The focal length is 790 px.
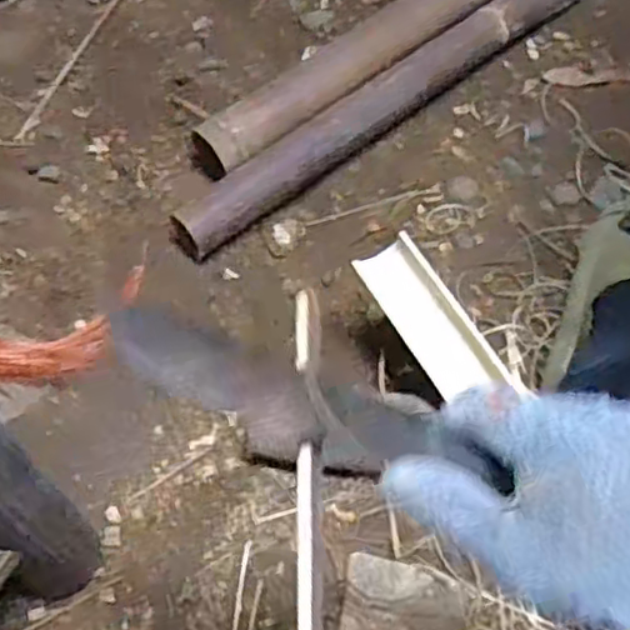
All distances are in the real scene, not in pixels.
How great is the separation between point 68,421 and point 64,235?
26.1 cm

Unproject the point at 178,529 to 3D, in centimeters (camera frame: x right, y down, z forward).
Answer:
(-12.6, 19.6, 73.5)

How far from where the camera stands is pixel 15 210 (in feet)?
3.159

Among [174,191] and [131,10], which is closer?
[174,191]

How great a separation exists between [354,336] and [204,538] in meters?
0.255

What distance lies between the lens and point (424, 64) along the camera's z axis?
1.009 metres

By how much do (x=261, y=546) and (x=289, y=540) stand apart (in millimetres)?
25

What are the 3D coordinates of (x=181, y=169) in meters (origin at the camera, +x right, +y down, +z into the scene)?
(-0.168, -0.184, 0.988)

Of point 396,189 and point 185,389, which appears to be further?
point 396,189

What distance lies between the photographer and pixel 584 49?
104.9cm

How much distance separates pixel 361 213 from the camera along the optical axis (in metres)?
0.916

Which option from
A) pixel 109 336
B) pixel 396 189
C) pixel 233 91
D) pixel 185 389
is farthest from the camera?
pixel 233 91

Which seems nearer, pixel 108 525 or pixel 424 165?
pixel 108 525

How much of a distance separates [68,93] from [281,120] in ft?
1.049

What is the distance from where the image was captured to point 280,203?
0.927 m

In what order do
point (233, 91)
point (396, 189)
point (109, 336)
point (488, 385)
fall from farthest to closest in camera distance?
point (233, 91) → point (396, 189) → point (109, 336) → point (488, 385)

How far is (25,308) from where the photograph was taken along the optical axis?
87.7cm

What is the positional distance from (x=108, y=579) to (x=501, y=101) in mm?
723

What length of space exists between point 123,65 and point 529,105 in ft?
1.804

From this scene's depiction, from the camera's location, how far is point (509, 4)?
102.6 cm

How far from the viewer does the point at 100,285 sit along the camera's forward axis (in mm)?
896

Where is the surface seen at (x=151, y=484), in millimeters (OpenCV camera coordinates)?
(-155, 160, 760)

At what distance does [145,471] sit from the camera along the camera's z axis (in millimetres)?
767
